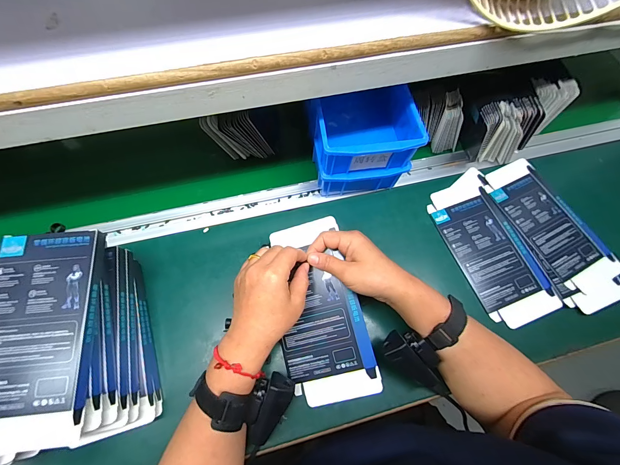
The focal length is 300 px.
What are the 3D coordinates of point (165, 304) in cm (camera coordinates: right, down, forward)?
(-19.6, 9.7, 40.9)

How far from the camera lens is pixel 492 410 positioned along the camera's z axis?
0.340 m

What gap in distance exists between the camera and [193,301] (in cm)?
41.2

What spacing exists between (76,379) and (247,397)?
15.6 centimetres

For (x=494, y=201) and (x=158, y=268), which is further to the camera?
(x=494, y=201)

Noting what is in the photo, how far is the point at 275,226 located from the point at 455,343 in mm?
280

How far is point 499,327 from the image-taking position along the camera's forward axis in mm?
424

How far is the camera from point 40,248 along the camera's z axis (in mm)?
301

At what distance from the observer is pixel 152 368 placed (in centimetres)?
37.0

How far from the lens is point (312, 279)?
39.9 cm

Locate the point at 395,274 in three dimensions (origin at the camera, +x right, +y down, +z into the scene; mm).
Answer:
(98, 47, 350)

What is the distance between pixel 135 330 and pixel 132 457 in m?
0.144

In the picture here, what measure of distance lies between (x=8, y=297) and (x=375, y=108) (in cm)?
50.9

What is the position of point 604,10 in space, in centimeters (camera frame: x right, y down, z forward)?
(27.7, -20.9, 29.0)

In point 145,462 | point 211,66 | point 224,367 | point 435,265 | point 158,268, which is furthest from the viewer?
point 435,265

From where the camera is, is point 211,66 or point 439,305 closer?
point 211,66

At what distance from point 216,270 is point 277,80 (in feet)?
0.864

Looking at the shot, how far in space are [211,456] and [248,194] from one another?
33.9 cm

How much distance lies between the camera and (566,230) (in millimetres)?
483

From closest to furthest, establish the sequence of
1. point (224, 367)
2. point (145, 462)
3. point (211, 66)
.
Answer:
point (211, 66) → point (224, 367) → point (145, 462)

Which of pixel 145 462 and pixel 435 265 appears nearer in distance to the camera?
pixel 145 462

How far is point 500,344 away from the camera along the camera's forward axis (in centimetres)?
35.5

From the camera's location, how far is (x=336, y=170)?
41.9cm
